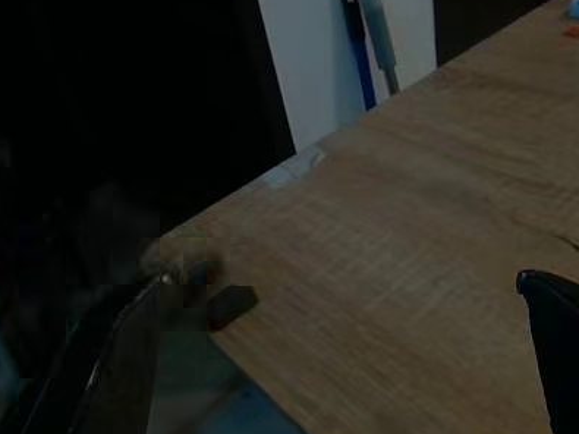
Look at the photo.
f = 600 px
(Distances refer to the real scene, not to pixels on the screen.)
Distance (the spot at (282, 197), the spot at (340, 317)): 0.14 m
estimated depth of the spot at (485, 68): 0.54 m
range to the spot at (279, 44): 0.81 m
